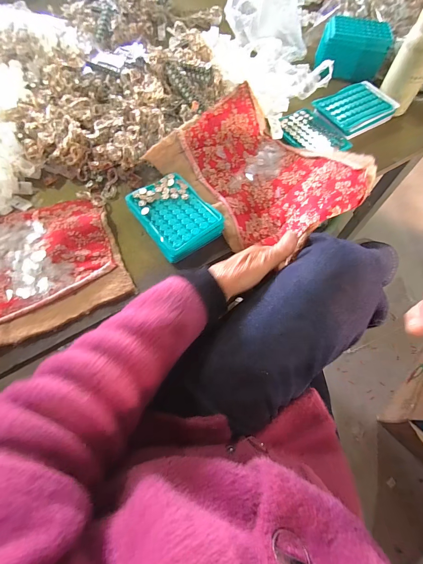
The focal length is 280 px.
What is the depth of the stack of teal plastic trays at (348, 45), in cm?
61.6
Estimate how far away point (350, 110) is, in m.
0.53
